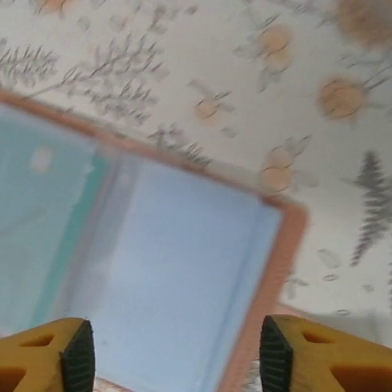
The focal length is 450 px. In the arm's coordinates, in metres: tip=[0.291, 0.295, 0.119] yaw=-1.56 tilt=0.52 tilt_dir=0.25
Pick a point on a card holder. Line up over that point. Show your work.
Card holder: at (117, 247)
Going straight down, the gripper lands at: (208, 268)
Gap right in the picture ≈ -0.039 m
Gap up in the picture ≈ 0.008 m
Picture right, in the arm's axes = (cos(yaw), sin(yaw)) = (cos(-1.56), sin(-1.56)) = (0.011, -1.000)
Picture up, in the arm's axes = (-sin(yaw), cos(yaw)) = (1.000, 0.011)
Move = gap right * picture right + gap up * picture up = -0.039 * (0.011, -1.000) + 0.008 * (1.000, 0.011) = (0.008, 0.039) m
Goal = tip + move = (0.291, 0.295) + (0.008, 0.039) = (0.299, 0.334) m
Length of the move = sqrt(0.008^2 + 0.039^2) = 0.040 m
Already lined up (within 0.02 m)? 0.040 >= 0.02, so no
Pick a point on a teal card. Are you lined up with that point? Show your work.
Teal card: at (4, 213)
Going straight down, the gripper lands at: (208, 268)
Gap right in the picture ≈ -0.095 m
Gap up in the picture ≈ 0.023 m
Picture right, in the arm's axes = (cos(yaw), sin(yaw)) = (cos(-1.56), sin(-1.56)) = (0.011, -1.000)
Picture up, in the arm's axes = (-sin(yaw), cos(yaw)) = (1.000, 0.011)
Move = gap right * picture right + gap up * picture up = -0.095 * (0.011, -1.000) + 0.023 * (1.000, 0.011) = (0.022, 0.095) m
Goal = tip + move = (0.291, 0.295) + (0.022, 0.095) = (0.313, 0.390) m
Length of the move = sqrt(0.022^2 + 0.095^2) = 0.098 m
Lined up (within 0.02 m)? 0.098 >= 0.02, so no
